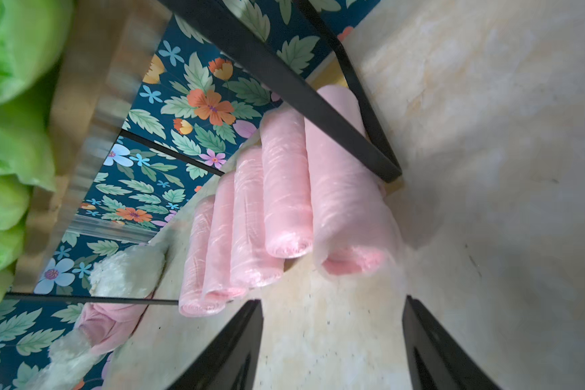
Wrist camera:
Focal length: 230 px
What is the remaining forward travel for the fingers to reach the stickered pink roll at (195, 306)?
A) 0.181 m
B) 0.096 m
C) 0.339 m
B)
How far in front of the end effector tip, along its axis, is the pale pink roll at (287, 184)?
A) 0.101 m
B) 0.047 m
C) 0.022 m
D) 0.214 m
A)
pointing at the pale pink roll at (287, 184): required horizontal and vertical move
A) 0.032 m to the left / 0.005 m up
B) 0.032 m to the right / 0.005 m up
A)
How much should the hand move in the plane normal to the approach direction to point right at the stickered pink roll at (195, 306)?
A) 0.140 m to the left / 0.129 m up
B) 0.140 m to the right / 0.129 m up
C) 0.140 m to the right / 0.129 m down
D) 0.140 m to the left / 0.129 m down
D)
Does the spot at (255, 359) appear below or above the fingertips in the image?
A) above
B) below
B)
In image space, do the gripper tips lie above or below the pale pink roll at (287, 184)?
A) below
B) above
A)
